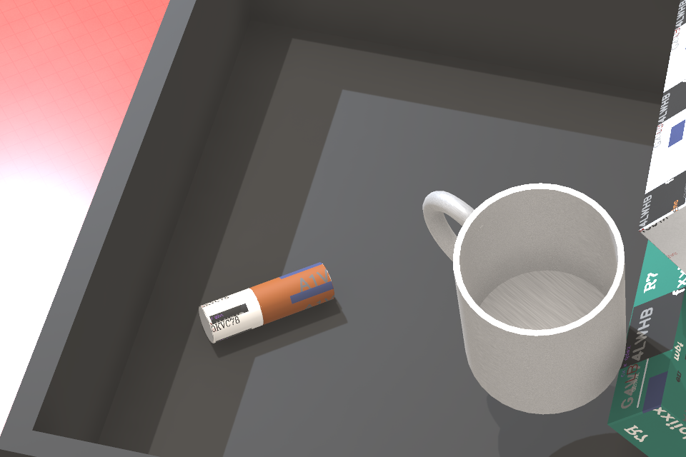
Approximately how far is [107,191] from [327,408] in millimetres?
168

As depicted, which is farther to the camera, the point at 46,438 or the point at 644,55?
the point at 644,55

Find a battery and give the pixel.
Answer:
(266, 302)

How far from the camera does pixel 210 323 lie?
1.38 metres

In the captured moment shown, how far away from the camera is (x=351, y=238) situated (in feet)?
4.71

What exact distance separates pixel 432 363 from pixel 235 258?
12.7 cm

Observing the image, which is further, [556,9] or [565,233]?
[556,9]

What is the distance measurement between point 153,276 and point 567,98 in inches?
10.42

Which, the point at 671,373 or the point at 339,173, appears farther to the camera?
the point at 339,173

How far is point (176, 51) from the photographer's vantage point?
1.37 metres

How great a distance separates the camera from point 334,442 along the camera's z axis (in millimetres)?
1356

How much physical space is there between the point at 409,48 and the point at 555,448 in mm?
283

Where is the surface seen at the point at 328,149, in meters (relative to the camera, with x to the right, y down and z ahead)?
(-0.008, -0.044, 1.475)

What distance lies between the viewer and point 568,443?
135.5 cm

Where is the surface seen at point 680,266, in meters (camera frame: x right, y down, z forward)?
(0.164, 0.019, 1.279)

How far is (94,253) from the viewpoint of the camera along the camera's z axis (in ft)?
4.21

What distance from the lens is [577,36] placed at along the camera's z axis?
58.20 inches

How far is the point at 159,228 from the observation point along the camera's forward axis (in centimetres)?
140.4
